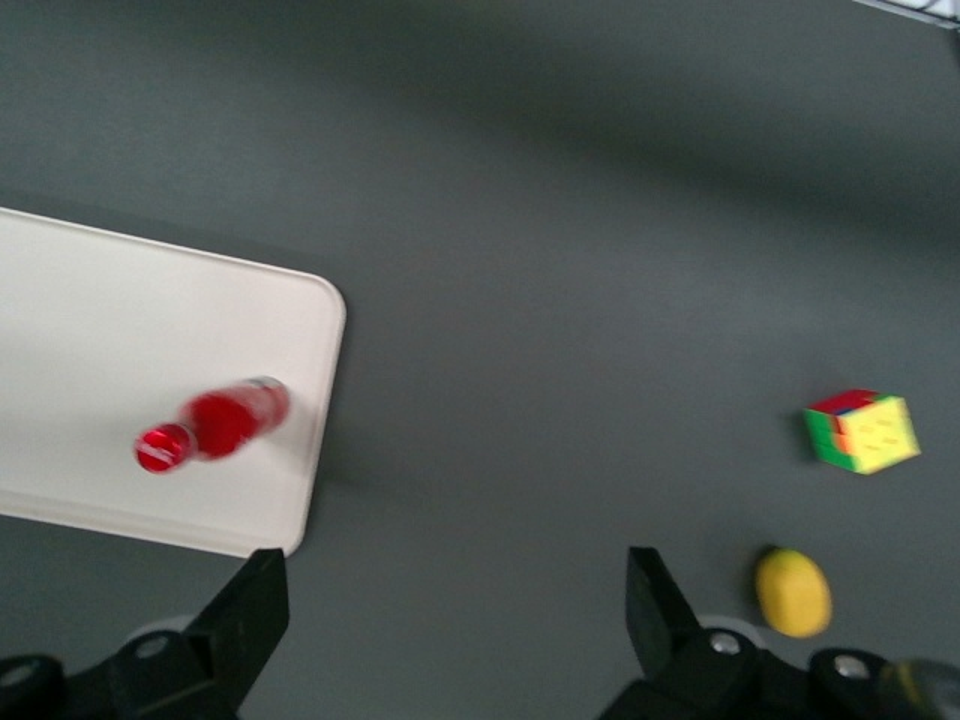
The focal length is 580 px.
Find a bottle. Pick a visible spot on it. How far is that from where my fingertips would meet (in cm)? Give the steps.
Where the fingertips would meet: pixel (450, 559), depth ≈ 15.5 cm
Bottle: pixel (225, 419), depth ≈ 39.7 cm
Ahead = object depth - fingertip depth = 39.7 - 15.5 = 24.2 cm
Right of the fingertips ≈ -17.0 cm
Down from the fingertips ≈ -1.3 cm
Distance = √(ahead² + right² + down²) = √(24.2² + (-17.0)² + (-1.3)²) = 29.6 cm
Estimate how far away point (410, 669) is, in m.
0.560
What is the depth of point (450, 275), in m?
0.536
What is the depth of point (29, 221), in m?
0.505
